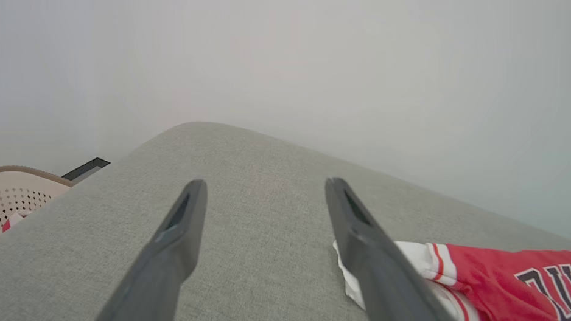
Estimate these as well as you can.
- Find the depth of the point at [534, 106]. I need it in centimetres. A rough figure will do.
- 55cm or so.
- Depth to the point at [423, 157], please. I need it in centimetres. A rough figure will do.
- Its depth is about 63cm.
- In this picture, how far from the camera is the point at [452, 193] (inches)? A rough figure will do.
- That's 26in.
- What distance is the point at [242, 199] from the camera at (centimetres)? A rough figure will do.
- Approximately 34cm.
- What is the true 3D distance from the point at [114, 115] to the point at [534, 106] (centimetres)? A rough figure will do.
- The distance is about 92cm.
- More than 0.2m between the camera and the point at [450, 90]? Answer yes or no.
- yes
